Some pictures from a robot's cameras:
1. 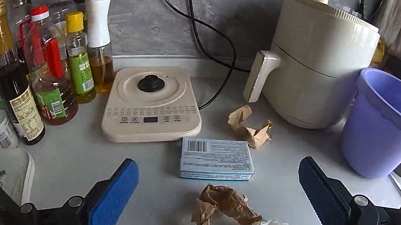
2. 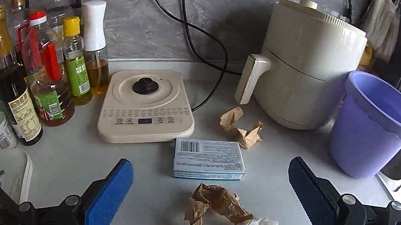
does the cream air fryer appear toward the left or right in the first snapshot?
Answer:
right
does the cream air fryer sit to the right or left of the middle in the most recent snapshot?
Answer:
right
